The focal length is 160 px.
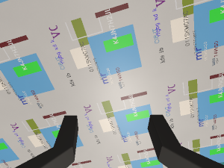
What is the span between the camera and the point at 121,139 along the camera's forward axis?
163mm

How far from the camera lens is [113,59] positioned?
0.115 m

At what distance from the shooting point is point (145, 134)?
0.161 metres

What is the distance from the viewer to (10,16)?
0.300 feet

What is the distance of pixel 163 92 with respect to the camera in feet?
0.443

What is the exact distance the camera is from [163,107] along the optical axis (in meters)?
0.144

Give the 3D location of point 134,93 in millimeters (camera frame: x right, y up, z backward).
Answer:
(18, -7, -133)

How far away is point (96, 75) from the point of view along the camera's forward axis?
121 mm

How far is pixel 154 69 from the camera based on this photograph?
0.401ft

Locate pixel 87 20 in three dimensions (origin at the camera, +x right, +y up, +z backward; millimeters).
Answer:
(-16, 41, -97)

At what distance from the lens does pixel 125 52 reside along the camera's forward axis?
11.2 centimetres
